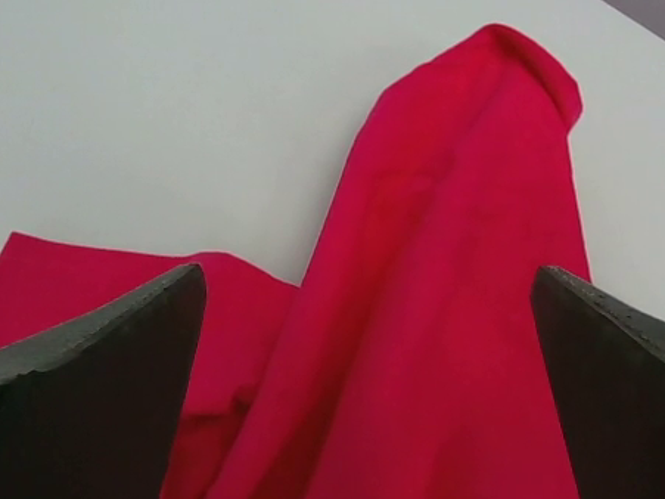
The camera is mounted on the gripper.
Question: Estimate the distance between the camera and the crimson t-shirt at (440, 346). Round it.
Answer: Relative to the camera, the crimson t-shirt at (440, 346) sits at a depth of 28 cm.

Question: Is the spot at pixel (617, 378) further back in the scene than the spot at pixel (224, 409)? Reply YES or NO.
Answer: NO

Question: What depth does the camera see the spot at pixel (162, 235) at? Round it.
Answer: Looking through the camera, the spot at pixel (162, 235) is about 34 cm away.

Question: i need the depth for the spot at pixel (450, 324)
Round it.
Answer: The camera sees the spot at pixel (450, 324) at a depth of 28 cm.

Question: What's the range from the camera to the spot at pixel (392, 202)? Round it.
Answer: The distance from the camera to the spot at pixel (392, 202) is 31 cm.

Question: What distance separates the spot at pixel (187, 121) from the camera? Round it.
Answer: The spot at pixel (187, 121) sits 38 cm from the camera.

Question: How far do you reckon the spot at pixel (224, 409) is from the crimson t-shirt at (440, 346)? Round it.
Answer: The distance separating the spot at pixel (224, 409) and the crimson t-shirt at (440, 346) is roughly 11 cm.

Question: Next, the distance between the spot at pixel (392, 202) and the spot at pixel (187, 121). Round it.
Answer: The spot at pixel (392, 202) and the spot at pixel (187, 121) sit about 16 cm from each other.

